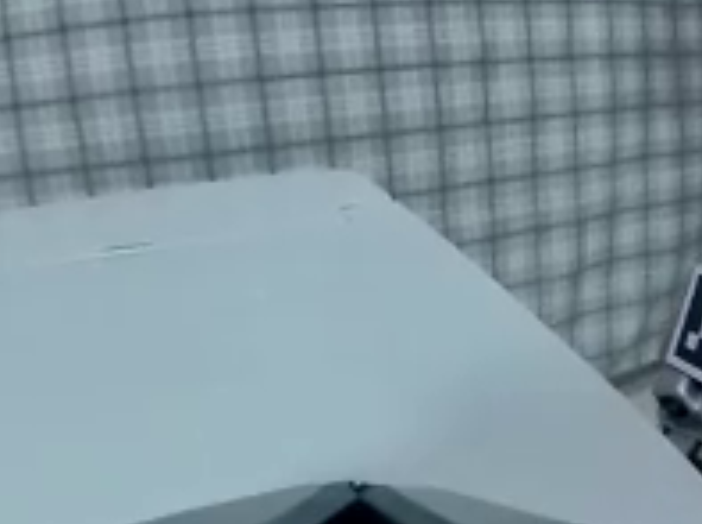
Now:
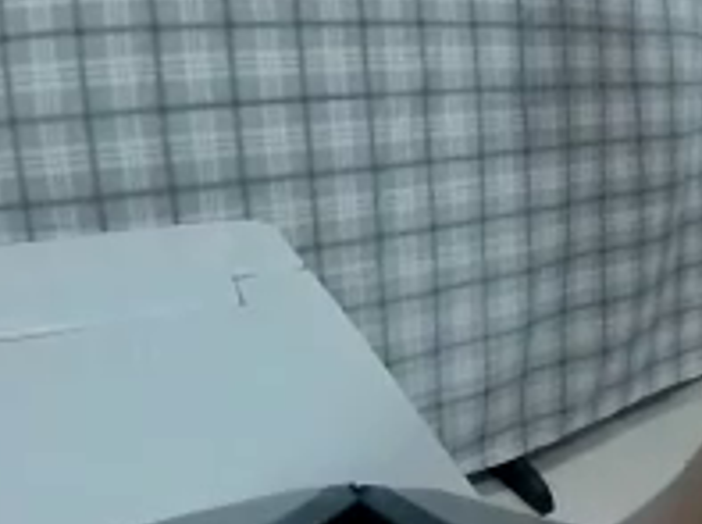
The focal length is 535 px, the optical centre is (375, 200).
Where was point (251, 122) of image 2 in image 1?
[335, 89]
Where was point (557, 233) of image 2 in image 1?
[603, 189]
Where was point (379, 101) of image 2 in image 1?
[444, 70]
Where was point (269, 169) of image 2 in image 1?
[351, 129]
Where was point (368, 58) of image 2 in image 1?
[434, 33]
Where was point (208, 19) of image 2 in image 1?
[297, 1]
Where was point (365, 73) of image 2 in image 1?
[431, 45]
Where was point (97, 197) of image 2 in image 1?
[208, 154]
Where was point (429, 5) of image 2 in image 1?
out of view
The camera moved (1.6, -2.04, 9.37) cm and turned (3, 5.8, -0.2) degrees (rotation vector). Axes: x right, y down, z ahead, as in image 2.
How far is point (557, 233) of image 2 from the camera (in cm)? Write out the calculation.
Match in image 1: (603, 189)
Lens distortion: too large to triangulate
Depth by eye ≈ 71.8 cm
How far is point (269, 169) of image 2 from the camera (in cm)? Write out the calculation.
Match in image 1: (351, 129)
Lens distortion: small
Corrected for the turn = (351, 129) rotated by (-3, -5.8, 0.2) degrees = (297, 157)
Parallax in x = 297 − 269 = 28 px
Pixels from centre = 297 − 375 = -78 px
Depth = (focal length × move right − pixels from centre × move ahead) ÷ parallax = (535 × 1.6 − (-78) × 9.37) ÷ 28 = (856 − (-730.86)) ÷ 28 = 1586.86 ÷ 28 = 56.7 cm
